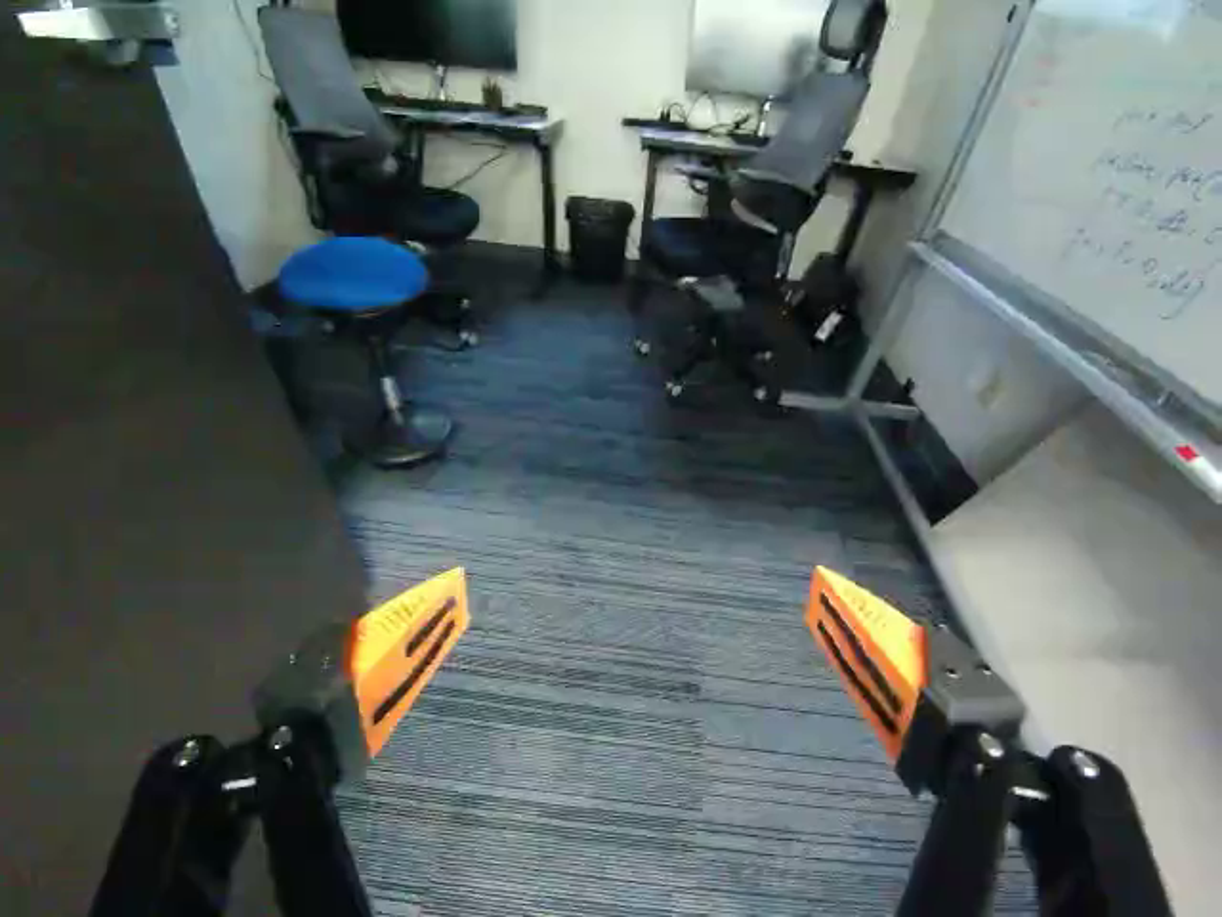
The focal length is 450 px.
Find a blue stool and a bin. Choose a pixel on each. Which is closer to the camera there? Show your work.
Blue stool: at (354, 276), depth ≈ 106.6 cm
Bin: at (600, 237), depth ≈ 252.5 cm
Comparison: 106.6 < 252.5
Closer to the camera: blue stool
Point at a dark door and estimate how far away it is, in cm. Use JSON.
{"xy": [155, 480], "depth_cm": 46.8}
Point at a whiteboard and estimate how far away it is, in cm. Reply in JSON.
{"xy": [1129, 190], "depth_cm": 75.4}
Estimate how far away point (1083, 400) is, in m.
1.081
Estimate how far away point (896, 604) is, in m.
1.183
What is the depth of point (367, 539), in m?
1.178
